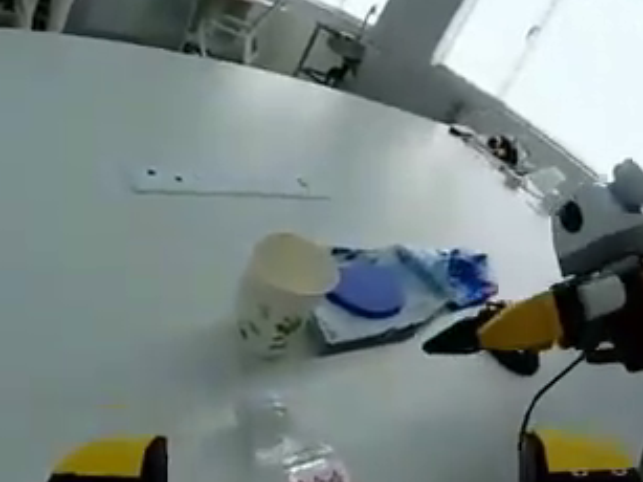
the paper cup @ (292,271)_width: 0.05 meters
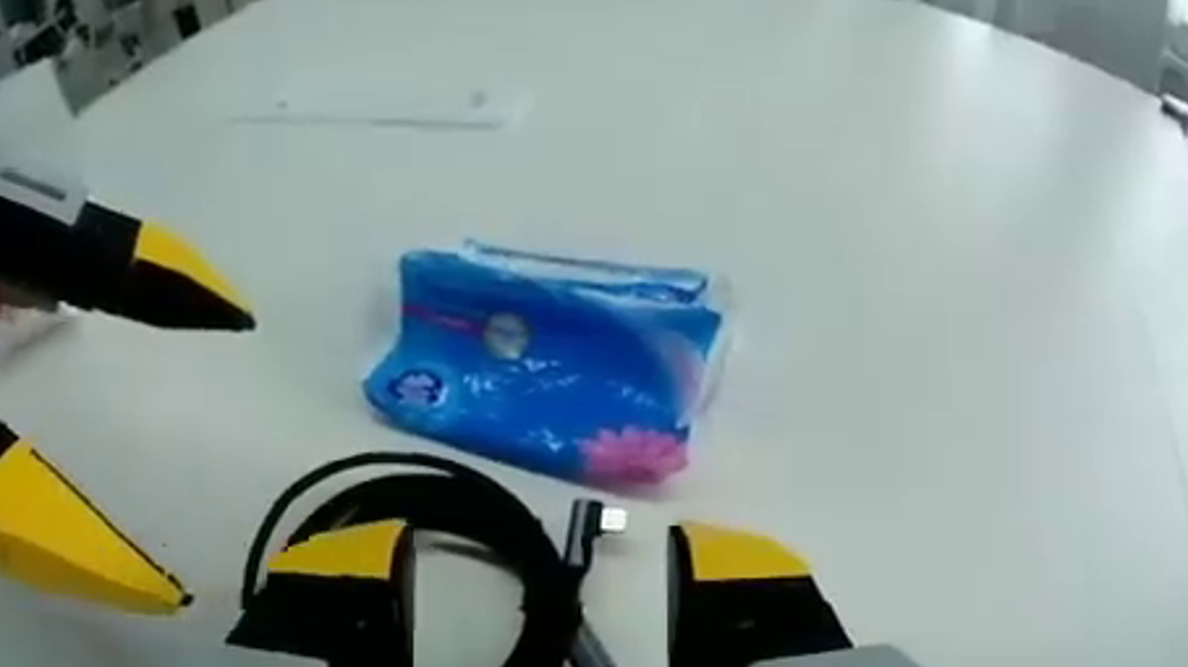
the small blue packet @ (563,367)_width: 0.13 meters
